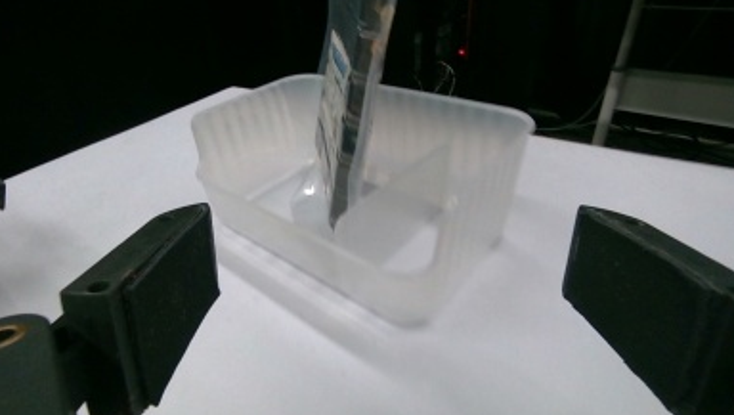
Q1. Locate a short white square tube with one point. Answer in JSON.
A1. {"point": null}

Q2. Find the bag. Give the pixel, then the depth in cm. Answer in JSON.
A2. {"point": [350, 85], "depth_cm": 22.8}

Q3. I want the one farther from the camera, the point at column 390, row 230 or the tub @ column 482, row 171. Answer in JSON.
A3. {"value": "point at column 390, row 230"}

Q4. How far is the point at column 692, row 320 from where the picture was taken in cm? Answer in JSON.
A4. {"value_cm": 6.7}

